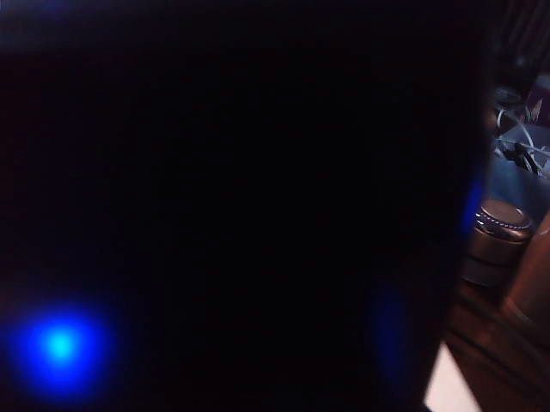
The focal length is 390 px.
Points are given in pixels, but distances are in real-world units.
<question>Measure how far the spot at pixel (457, 333) and the spot at pixel (527, 309) are from each other. Use a full sentence.</question>
<answer>The segment joining the spot at pixel (457, 333) and the spot at pixel (527, 309) has a length of 60 millimetres.</answer>
<question>Could you estimate how far the spot at pixel (472, 274) is from the camera? Use a full sentence.</question>
<answer>The picture puts the spot at pixel (472, 274) at a depth of 360 millimetres.</answer>
<question>Quick one: the spot at pixel (527, 309) nearer the lens than the spot at pixel (537, 202)?</question>
<answer>yep</answer>
